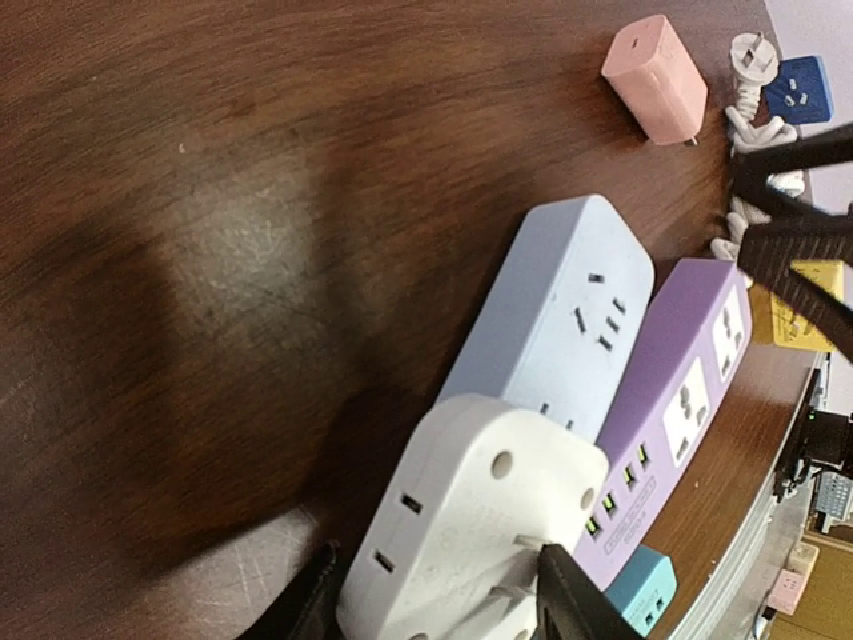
[request] in the frame, does the white adapter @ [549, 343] sit left or right of the white plug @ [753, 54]?
[reply] left
[request] In screen terms, is the white adapter up or down from the light-blue power strip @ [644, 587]?
[reply] up
[request] State which side of the image the light-blue power strip should be moved toward to align with the gripper.
[reply] left
[request] Relative to the photo, should the white plug be pushed down or up so it arrives at the white adapter?
[reply] down
[request] What depth direction, closer to the camera or farther from it, takes the white adapter to the light-blue power strip?
[reply] farther
[request] Would you say the white adapter is closer to the viewer than the white plug, or farther from the viewer?
[reply] closer
